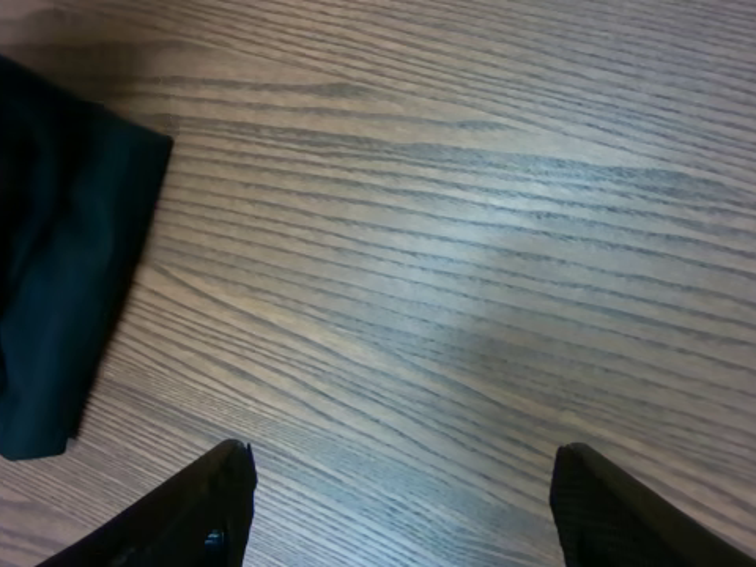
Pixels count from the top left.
### The black cloth seen at (33,172) is on the left or the right of the end effector?
Options: left | right
left

### how far is the black cloth seen at (33,172) off the gripper line vertically in the hand cam
Answer in millimeters.
up by 15 millimetres

